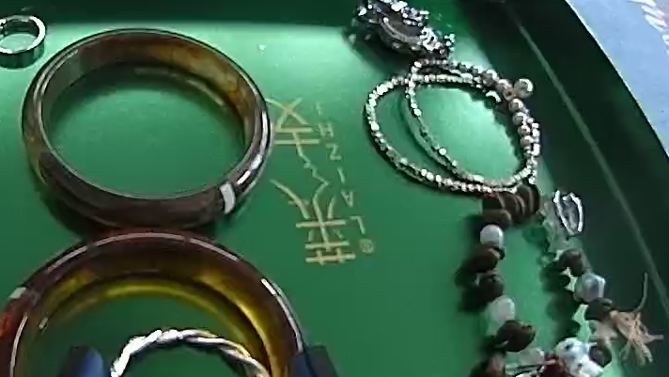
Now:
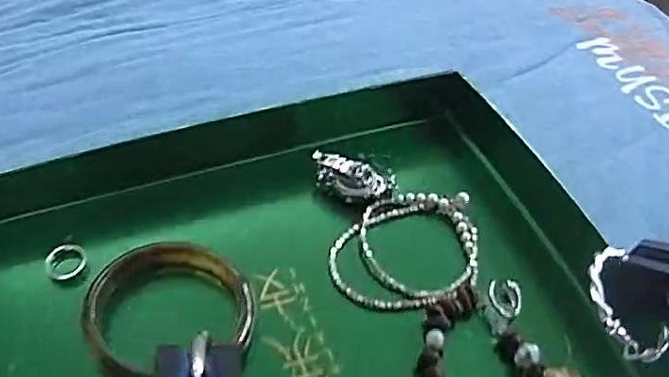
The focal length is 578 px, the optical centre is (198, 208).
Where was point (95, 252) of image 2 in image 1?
[58, 29]
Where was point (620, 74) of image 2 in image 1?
[666, 38]
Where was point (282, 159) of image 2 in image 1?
out of view
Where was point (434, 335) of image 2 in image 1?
[493, 232]
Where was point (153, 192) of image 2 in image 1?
out of view
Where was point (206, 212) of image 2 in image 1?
[212, 14]
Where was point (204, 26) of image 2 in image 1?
out of view
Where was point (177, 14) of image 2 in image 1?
out of view
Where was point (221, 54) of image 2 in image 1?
out of view
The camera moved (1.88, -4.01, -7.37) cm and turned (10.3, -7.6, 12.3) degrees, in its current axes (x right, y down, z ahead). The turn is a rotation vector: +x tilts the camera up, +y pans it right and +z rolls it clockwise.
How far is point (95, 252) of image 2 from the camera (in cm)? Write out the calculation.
Match in image 1: (58, 29)
Lens distortion: too large to triangulate
Estimated depth ≈ 28.8 cm
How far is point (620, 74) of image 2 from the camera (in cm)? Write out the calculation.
Match in image 1: (666, 38)
Lens distortion: too large to triangulate
Estimated depth ≈ 35.5 cm
